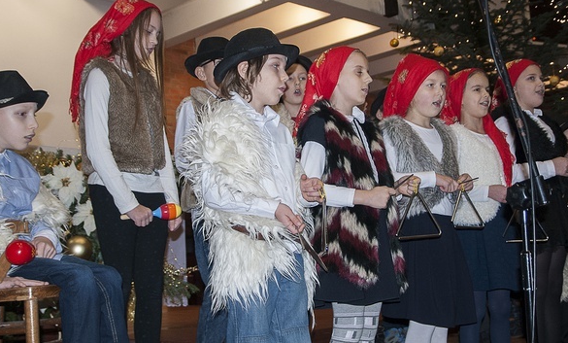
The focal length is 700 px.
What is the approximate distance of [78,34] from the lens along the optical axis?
7.95m

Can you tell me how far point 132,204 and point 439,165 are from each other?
4.50 feet

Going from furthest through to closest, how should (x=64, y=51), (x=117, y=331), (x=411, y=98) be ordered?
(x=64, y=51) > (x=411, y=98) > (x=117, y=331)

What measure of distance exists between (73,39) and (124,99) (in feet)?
18.0

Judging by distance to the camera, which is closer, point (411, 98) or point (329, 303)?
point (329, 303)

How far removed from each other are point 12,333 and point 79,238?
3.13 ft

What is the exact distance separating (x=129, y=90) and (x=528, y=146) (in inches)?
65.2

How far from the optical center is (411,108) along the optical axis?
3318 millimetres

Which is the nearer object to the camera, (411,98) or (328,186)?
(328,186)

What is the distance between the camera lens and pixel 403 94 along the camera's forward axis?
3330 mm

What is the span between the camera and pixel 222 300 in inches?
92.7

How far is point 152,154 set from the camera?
2.88m

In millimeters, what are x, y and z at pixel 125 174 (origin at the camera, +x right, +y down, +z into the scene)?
(-644, 12, 2834)

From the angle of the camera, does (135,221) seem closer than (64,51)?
Yes

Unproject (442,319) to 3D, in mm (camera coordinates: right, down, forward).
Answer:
(652, 607, 2882)

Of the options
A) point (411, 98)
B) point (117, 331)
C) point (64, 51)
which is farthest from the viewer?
point (64, 51)

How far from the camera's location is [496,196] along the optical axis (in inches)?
130

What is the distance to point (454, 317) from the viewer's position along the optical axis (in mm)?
2917

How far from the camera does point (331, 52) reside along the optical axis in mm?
3004

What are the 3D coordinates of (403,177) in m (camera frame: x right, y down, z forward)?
(0.46, 0.02, 2.72)

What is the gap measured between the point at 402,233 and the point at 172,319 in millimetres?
3269

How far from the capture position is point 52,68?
7661mm

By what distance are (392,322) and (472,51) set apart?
2925 millimetres
